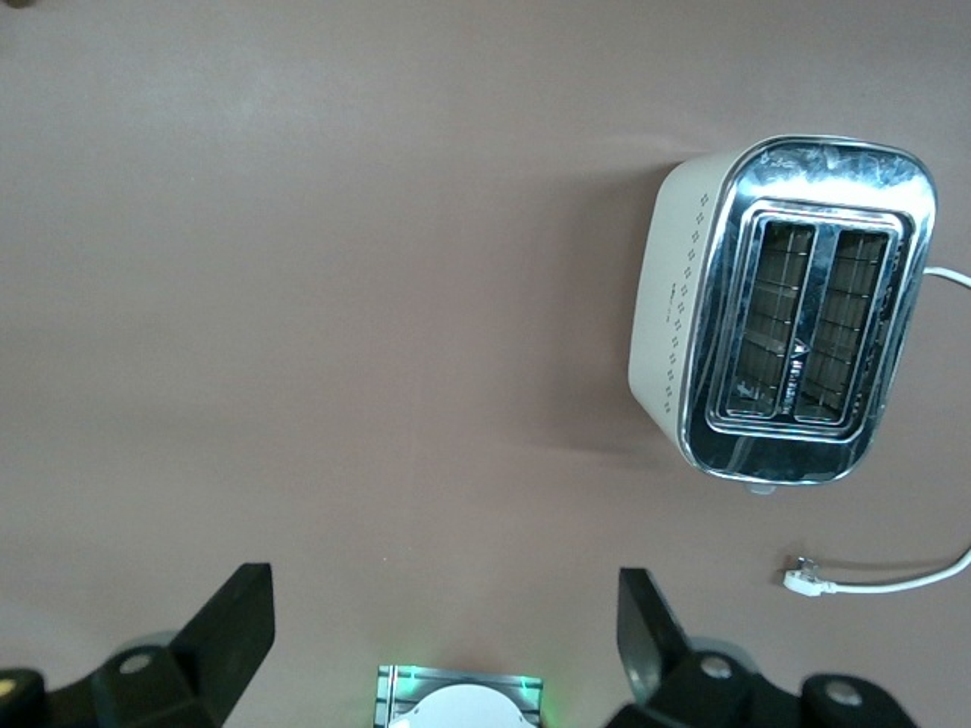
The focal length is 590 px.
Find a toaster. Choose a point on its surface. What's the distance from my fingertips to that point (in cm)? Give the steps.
Where the fingertips would meet: pixel (450, 580), depth ~ 16.4 cm
Toaster: pixel (791, 241), depth ~ 41.6 cm
Ahead = object depth - fingertip depth = 41.6 - 16.4 = 25.2 cm
Right of the fingertips ~ 22.6 cm
Down from the fingertips ~ -14.9 cm
Distance = sqrt(ahead**2 + right**2 + down**2) = sqrt(25.2**2 + 22.6**2 + (-14.9)**2) = 37.0 cm
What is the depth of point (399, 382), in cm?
60.1
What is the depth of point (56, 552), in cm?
63.9
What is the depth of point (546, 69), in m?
0.53
